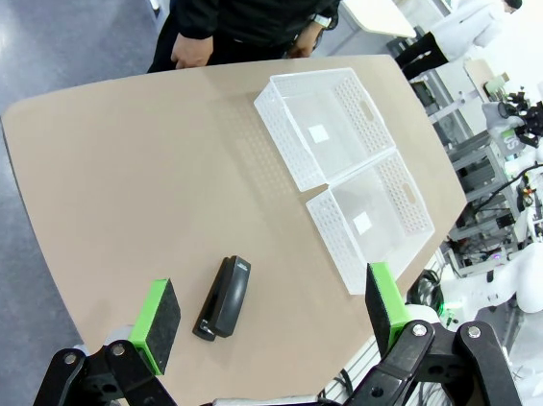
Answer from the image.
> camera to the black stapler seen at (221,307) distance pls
0.413 metres
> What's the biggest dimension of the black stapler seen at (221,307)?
0.120 metres
